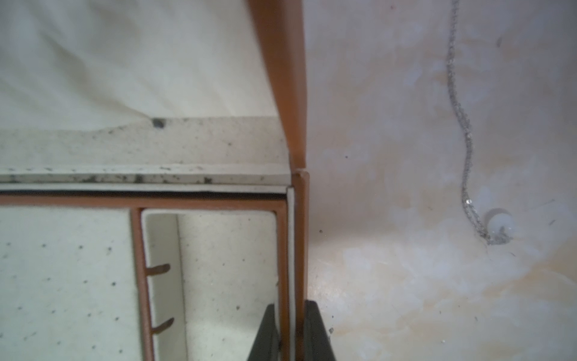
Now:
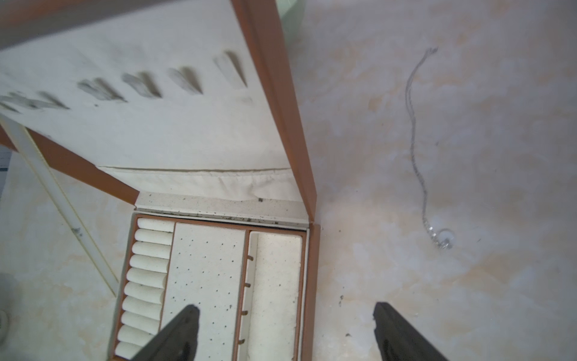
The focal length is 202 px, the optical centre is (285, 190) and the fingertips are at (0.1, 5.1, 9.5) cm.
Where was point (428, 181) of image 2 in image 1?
[474, 125]
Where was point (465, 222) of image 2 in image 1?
[531, 194]
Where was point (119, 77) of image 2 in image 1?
out of view
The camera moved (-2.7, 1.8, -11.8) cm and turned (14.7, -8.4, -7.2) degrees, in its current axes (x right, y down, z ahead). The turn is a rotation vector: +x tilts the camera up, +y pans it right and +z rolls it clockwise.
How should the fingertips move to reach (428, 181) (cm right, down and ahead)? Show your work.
Same point in image 1: (474, 125)
Lens distortion: small
Corrected for the turn = (474, 125) rotated by (-14.7, 8.4, 7.2) degrees = (534, 202)
Shift in x = 534 − 428 = 106 px
Pixels from centre = 534 − 285 = 249 px
Depth = (focal length × move right − pixels from centre × move ahead) ÷ shift = (202 × (-2.7) − 249 × (-11.8)) ÷ 106 = (-545.4 − (-2938.2)) ÷ 106 = 2392.8 ÷ 106 = 22.6 cm
Right of the camera = (x − centre x) × depth ÷ focal length = (428 − 285) × 22.6 ÷ 202 = 16.0 cm
Down from the camera = (y − centre y) × depth ÷ focal length = (181 − 190) × 22.6 ÷ 202 = -1.0 cm
Offset = (right, down, depth) − fingertips = (16.0, -1.0, 22.6) − (0.1, 5.1, 9.5) = (15.9, -6.1, 13.1) cm
Between the fingers? no
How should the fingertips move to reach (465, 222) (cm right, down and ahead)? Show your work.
Same point in image 1: (531, 194)
Lens distortion: small
Corrected for the turn = (531, 194) rotated by (-14.7, 8.4, 7.2) degrees = (637, 299)
Shift in x = 637 − 465 = 172 px
Pixels from centre = 637 − 285 = 352 px
Depth = (focal length × move right − pixels from centre × move ahead) ÷ shift = (202 × (-2.7) − 352 × (-11.8)) ÷ 172 = (-545.4 − (-4153.6)) ÷ 172 = 3608.2 ÷ 172 = 21.0 cm
Right of the camera ≈ 18.8 cm
Down from the camera ≈ 3.0 cm
Offset = (right, down, depth) − fingertips = (18.8, 3.0, 21.0) − (0.1, 5.1, 9.5) = (18.7, -2.1, 11.5) cm
Between the fingers? no
